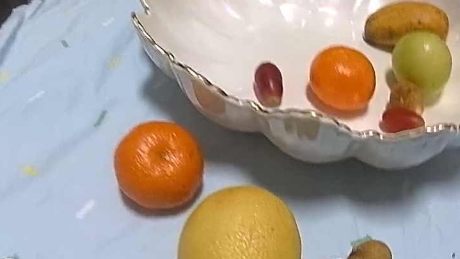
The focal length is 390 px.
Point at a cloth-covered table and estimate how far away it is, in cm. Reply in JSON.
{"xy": [62, 80], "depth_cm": 29.7}
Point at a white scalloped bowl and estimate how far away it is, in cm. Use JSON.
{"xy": [228, 4], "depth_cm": 32.8}
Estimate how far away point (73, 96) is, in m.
0.281
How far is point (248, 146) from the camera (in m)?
0.242
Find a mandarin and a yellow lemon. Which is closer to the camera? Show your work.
Mandarin: at (157, 163), depth ≈ 19.6 cm
Yellow lemon: at (238, 257), depth ≈ 14.5 cm
Depths: 14.5 < 19.6
Closer: yellow lemon
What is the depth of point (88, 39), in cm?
33.5
